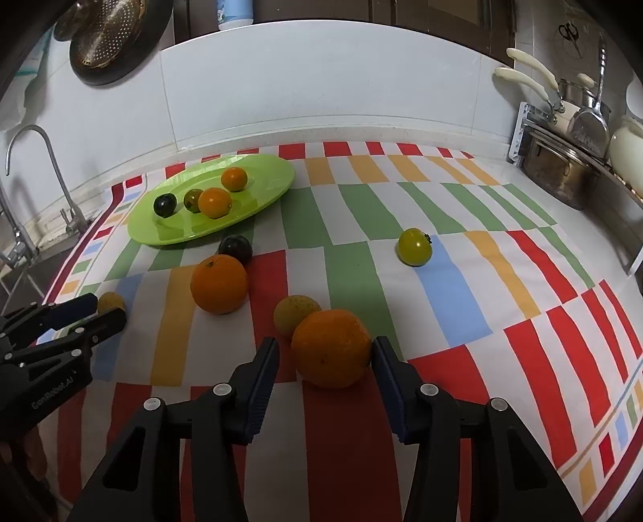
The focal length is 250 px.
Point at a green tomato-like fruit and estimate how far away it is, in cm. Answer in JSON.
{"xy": [414, 247], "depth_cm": 17.3}
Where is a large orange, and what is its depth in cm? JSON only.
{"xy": [219, 283], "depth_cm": 14.2}
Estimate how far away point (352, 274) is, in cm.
18.2
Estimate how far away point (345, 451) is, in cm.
9.9
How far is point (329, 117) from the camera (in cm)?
35.8
